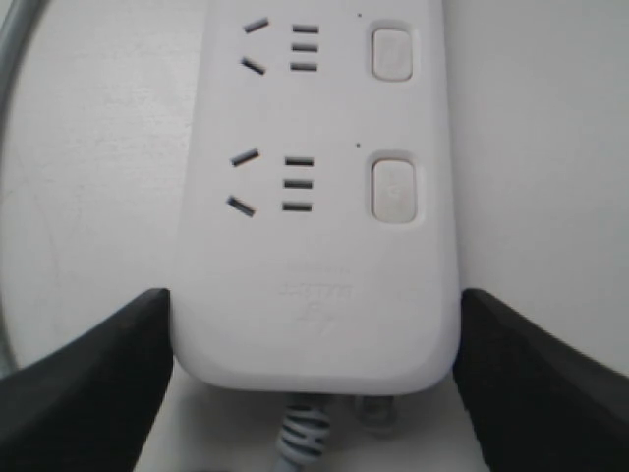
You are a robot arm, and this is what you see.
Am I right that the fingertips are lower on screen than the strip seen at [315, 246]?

Yes.

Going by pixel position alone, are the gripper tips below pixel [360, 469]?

No.

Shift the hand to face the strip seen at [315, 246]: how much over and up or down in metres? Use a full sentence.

Relative to where the gripper currently aims, the strip seen at [315, 246] lies 0.001 metres left and 0.024 metres up.

